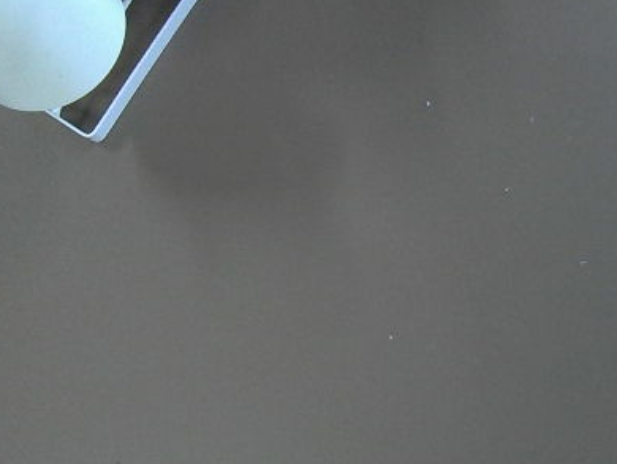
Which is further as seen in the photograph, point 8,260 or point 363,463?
point 8,260

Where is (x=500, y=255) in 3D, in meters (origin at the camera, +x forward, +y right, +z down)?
(0.409, 0.109, 0.013)

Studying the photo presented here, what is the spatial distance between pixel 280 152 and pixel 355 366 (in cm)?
12.9

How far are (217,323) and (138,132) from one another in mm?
118

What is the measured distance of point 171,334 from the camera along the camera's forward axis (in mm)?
425

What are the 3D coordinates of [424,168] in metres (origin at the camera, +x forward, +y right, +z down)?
(0.418, 0.066, -0.036)

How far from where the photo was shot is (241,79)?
43.3 centimetres

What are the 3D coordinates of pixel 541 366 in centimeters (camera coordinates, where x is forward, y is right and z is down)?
(40.1, 13.1, 7.6)

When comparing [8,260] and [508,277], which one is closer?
[508,277]

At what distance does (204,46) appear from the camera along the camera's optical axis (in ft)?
1.43

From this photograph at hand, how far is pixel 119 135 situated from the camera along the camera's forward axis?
17.22 inches

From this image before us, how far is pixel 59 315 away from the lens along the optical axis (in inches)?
17.01

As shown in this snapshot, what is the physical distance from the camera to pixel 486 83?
1.372 ft

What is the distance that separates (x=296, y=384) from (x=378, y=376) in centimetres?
4.7

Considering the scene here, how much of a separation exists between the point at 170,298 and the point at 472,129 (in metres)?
0.20

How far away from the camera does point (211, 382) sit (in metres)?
0.42

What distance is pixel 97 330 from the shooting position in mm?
429

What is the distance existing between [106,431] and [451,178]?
0.794 ft

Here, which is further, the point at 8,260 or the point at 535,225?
the point at 8,260

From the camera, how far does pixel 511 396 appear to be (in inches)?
15.80

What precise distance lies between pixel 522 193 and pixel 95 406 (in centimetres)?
27.0
